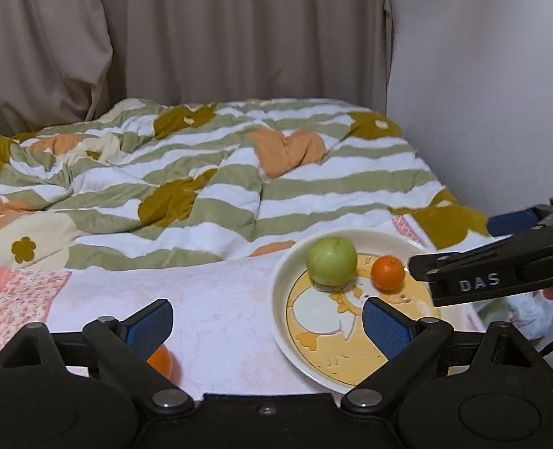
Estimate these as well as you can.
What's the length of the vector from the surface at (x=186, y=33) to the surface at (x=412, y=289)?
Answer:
123.3 cm
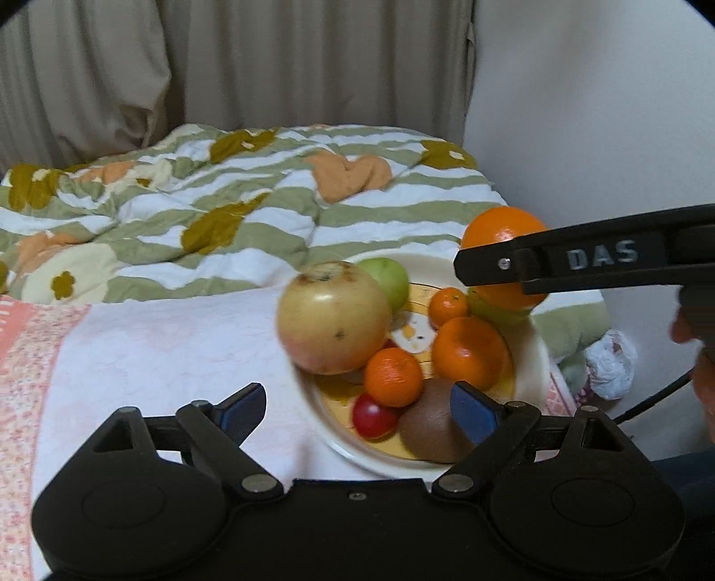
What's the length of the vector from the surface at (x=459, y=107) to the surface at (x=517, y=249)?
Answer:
127.8 cm
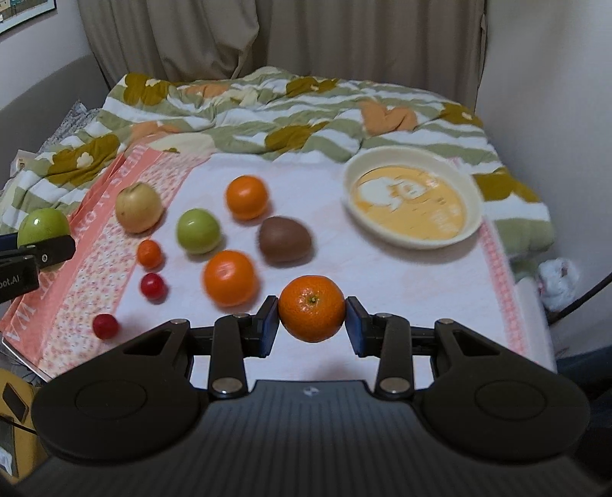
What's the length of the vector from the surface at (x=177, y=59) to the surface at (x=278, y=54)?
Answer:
53.7 cm
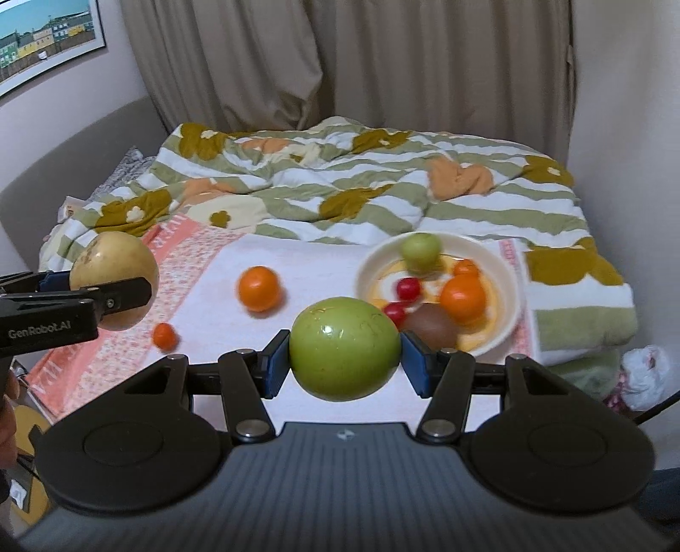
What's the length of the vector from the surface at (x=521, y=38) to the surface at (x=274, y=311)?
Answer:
138.6 cm
